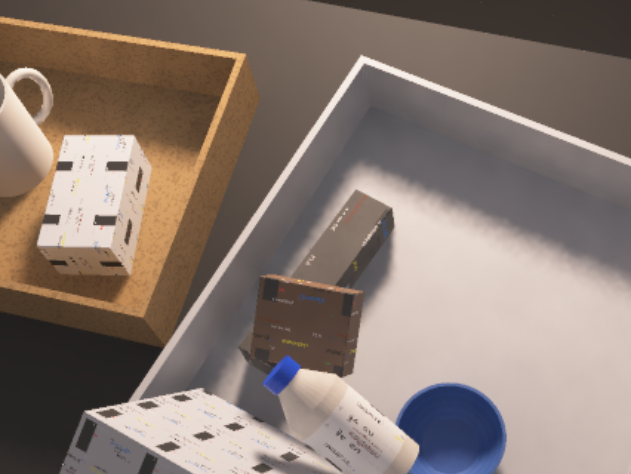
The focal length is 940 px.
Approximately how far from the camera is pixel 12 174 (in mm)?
982

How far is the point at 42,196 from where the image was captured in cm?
100.8

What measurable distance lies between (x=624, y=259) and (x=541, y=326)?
0.106 m

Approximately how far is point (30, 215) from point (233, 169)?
218 mm

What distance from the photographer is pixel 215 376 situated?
87.9cm

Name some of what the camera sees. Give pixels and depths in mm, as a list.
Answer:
- box (95, 205): 918 mm
- bowl (453, 436): 815 mm

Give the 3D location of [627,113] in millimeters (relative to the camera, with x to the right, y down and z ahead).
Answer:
(322, -128, 958)

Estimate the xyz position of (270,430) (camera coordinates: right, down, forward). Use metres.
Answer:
(-0.039, 0.167, 0.806)

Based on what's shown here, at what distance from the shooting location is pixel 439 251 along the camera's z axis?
0.908 m

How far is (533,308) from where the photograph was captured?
86.5cm

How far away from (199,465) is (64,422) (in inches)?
10.58

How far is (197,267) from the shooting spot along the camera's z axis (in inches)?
37.14

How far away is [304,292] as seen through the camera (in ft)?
2.606

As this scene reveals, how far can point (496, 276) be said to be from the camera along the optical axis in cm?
88.7
